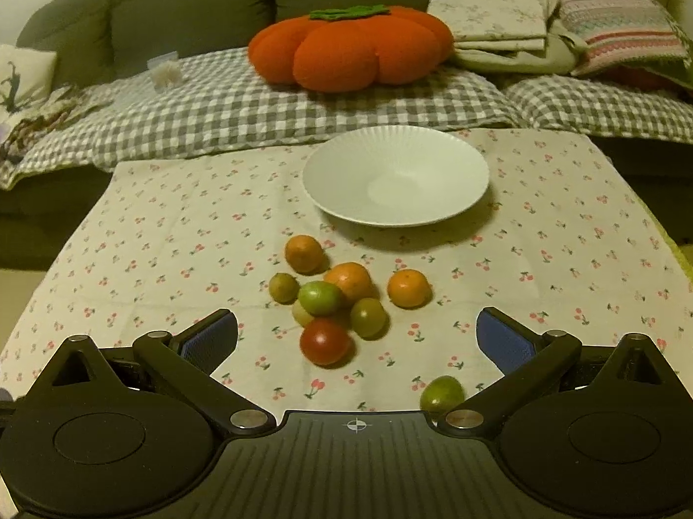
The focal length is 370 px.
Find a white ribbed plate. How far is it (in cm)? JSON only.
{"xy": [386, 175], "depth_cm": 46.1}
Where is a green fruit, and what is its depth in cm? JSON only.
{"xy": [320, 299], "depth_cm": 27.9}
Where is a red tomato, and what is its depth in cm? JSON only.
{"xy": [326, 341], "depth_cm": 26.2}
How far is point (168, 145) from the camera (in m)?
0.54
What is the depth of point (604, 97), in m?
0.55
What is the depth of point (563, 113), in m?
0.53
